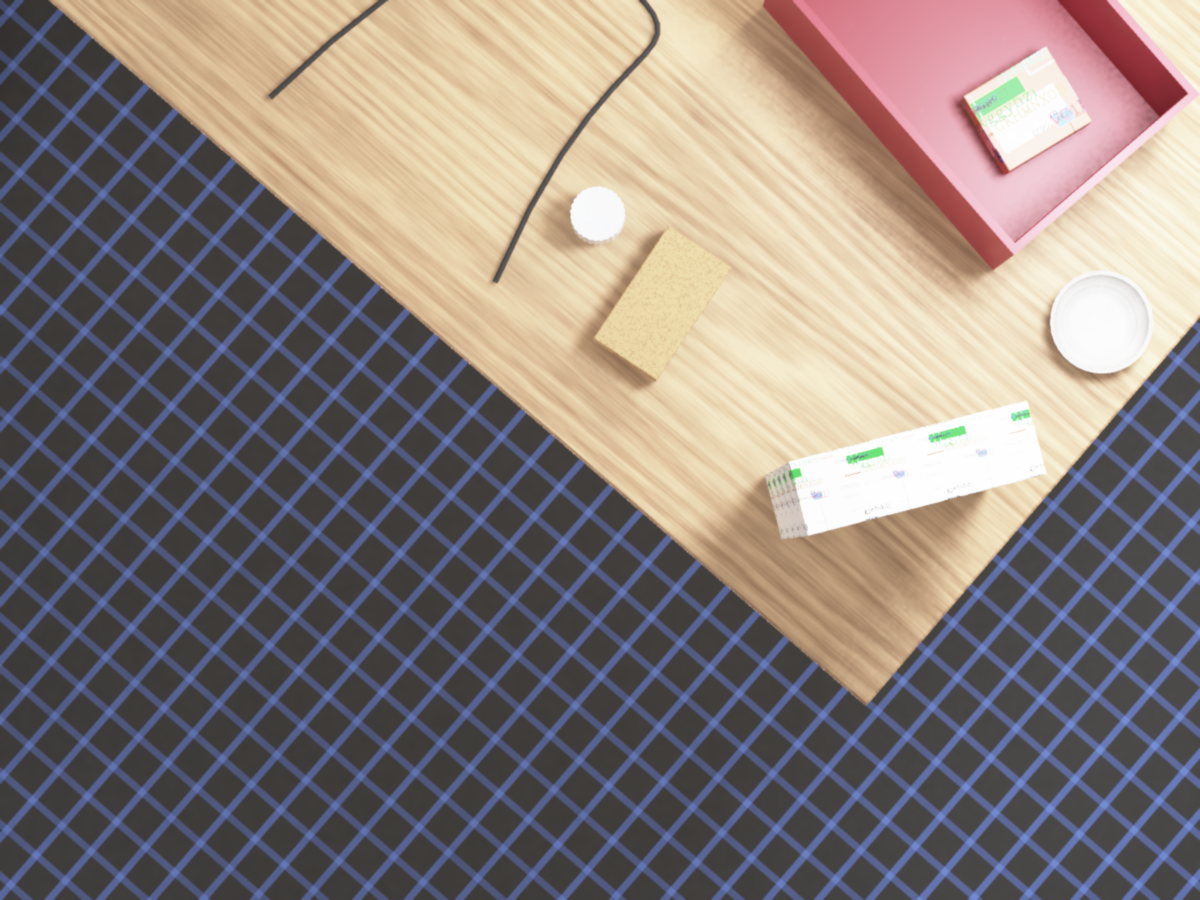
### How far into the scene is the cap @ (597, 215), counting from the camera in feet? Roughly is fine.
8 ft

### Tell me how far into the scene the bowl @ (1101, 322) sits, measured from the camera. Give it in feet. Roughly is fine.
8 ft

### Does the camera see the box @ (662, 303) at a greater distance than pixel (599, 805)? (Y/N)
N

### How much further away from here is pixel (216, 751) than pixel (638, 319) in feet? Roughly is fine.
3 ft

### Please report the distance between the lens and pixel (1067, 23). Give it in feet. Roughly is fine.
8 ft

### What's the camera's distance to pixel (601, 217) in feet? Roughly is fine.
8 ft

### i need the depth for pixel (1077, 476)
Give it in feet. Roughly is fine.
10 ft

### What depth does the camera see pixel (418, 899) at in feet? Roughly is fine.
10 ft

